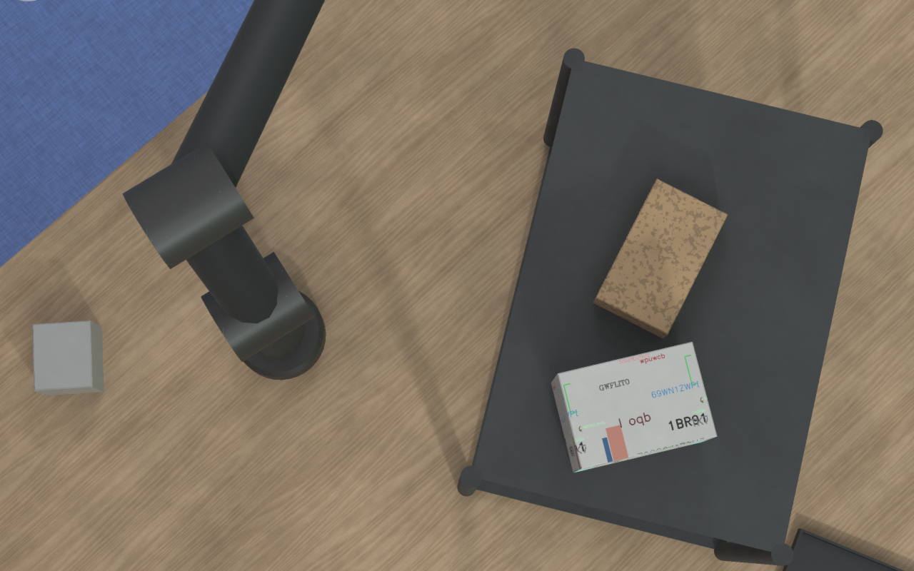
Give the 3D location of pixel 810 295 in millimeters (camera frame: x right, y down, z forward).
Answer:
(276, 8, 1219)

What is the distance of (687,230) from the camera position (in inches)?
47.22

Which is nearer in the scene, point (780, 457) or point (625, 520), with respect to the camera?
point (780, 457)

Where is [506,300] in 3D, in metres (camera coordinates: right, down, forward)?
(0.047, 0.014, 1.473)

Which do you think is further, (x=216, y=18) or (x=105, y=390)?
(x=216, y=18)

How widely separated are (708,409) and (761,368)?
0.321 feet

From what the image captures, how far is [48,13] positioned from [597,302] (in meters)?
1.375

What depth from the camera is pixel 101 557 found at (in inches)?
56.37

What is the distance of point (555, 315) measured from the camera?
1215 mm

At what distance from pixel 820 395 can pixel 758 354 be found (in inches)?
10.85

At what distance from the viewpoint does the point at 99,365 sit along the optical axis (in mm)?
1443

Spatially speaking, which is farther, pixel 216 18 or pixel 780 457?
pixel 216 18

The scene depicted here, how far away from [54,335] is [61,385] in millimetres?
46

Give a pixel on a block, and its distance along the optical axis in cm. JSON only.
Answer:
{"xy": [68, 357], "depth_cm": 141.0}

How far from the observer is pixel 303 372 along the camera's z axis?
1449 mm

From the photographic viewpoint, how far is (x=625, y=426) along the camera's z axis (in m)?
1.129

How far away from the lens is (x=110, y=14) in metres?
2.308

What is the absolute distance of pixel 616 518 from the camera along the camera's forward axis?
4.708 feet
